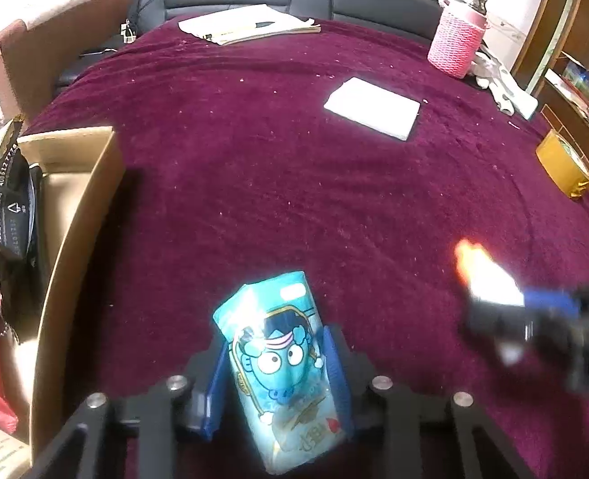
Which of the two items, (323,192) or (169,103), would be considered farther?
(169,103)

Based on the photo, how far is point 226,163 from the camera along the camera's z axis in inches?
7.24

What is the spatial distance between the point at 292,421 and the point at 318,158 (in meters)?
0.169

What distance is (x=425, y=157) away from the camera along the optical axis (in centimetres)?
21.9

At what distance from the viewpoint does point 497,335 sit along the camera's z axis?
4.14 inches

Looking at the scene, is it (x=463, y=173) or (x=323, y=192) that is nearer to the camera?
(x=323, y=192)

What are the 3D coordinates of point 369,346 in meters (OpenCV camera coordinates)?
(0.039, 0.054, 0.130)

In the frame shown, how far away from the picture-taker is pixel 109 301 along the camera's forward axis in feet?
0.403

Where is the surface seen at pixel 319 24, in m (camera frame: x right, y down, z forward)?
(0.050, -0.385, 0.383)

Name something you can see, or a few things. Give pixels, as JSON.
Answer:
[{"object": "black bag", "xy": [6, 206]}]

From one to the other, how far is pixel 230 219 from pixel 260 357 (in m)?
0.089

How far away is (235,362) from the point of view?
9.7cm

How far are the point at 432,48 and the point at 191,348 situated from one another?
0.571 m

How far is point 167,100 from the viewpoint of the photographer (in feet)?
0.737

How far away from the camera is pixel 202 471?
8.7 centimetres

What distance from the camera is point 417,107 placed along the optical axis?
0.788 ft

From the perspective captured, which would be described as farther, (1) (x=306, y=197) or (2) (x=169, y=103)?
(2) (x=169, y=103)

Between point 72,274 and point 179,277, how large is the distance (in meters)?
0.061
